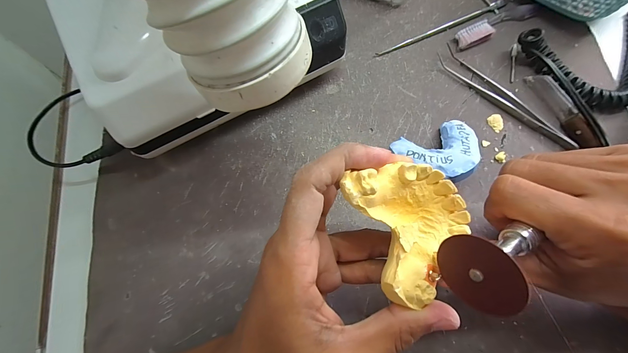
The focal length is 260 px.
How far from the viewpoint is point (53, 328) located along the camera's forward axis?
199 millimetres

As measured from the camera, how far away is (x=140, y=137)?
19.3 cm

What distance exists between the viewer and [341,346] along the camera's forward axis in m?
0.121

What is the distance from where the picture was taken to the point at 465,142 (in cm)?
21.0

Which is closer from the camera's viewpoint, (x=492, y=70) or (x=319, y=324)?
(x=319, y=324)

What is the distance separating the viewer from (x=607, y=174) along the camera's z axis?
11.9 cm

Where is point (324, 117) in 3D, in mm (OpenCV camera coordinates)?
(10, -55, 245)

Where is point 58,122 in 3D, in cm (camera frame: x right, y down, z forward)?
(-23.6, -5.0, 24.3)

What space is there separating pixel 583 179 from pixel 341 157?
0.376 ft

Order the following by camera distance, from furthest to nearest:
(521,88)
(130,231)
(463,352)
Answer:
(521,88) > (130,231) > (463,352)

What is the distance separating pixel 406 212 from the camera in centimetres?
13.9

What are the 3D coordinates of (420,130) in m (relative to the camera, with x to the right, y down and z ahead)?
(0.098, -0.042, 0.242)

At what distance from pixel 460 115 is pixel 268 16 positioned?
21.0 cm

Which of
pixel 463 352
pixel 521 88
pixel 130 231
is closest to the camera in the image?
pixel 463 352

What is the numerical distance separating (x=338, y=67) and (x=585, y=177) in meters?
0.201

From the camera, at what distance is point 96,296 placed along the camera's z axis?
0.669ft

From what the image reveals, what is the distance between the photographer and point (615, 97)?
23.3cm

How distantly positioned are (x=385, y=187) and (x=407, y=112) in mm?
144

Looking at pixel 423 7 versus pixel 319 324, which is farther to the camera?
pixel 423 7

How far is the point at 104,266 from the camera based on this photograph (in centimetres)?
20.8

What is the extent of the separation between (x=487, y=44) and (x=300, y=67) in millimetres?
244

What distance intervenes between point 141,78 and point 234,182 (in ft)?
0.327

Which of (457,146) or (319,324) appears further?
(457,146)
